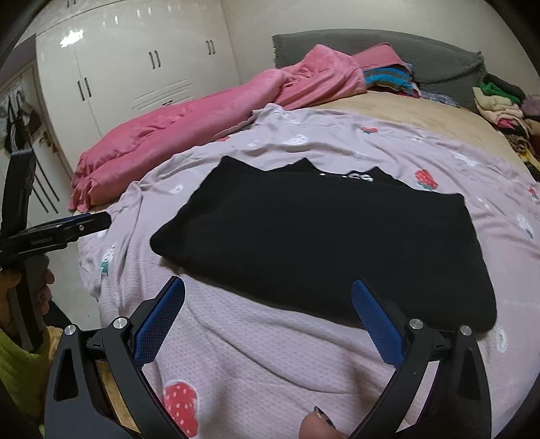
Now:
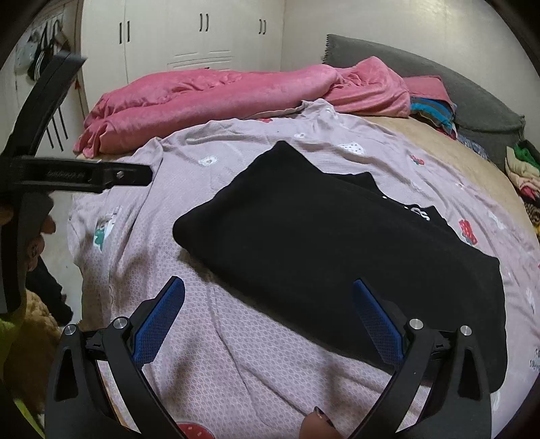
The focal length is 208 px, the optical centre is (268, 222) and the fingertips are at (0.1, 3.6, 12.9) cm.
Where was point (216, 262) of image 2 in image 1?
[196, 263]
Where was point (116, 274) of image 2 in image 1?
[120, 288]
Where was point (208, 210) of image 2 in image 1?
[174, 226]
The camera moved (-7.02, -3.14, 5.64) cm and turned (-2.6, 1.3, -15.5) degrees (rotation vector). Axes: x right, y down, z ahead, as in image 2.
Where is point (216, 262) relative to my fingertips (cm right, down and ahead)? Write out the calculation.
In image 1: (196, 263)
Lens distortion: too large to triangulate
Depth ≈ 17.8 cm
Right of the camera ≈ -4.6 cm
Down from the camera ≈ 3.6 cm
Offset = (right, down, depth) − fingertips = (-4.6, 3.6, 17.8) − (0.1, 3.6, 12.9) = (-4.7, 0.0, 4.9) cm
Is that point where the fingertips would close? no
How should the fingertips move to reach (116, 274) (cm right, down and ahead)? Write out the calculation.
In image 1: (120, 288)
Lens distortion: too large to triangulate
Depth ≈ 16.1 cm
Right of the camera ≈ -15.1 cm
Down from the camera ≈ 5.2 cm
Offset = (right, down, depth) − fingertips = (-15.1, 5.2, 16.1) − (0.1, 3.6, 12.9) = (-15.2, 1.6, 3.2) cm
Is that point where the fingertips would close? no
